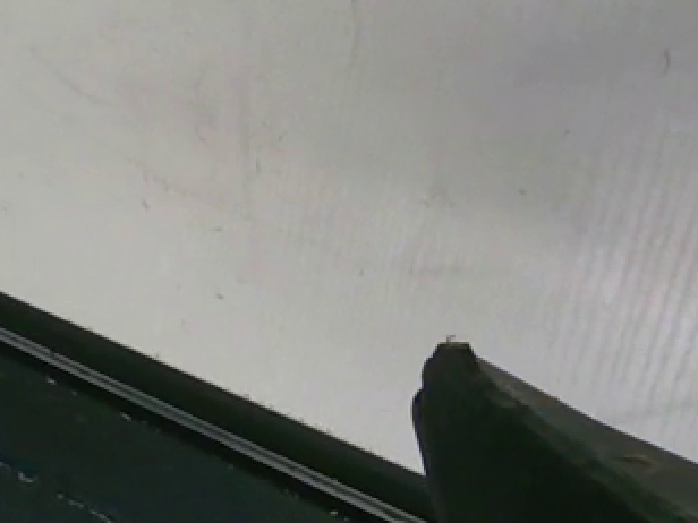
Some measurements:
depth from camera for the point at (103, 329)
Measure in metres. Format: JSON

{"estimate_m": 0.43}

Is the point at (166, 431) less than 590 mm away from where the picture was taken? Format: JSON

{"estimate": true}

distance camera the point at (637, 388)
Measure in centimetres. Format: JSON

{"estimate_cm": 34}

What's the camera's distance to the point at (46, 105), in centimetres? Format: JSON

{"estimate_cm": 41}

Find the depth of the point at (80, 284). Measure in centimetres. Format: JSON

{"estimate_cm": 43}

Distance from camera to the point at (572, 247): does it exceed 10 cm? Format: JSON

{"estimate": true}

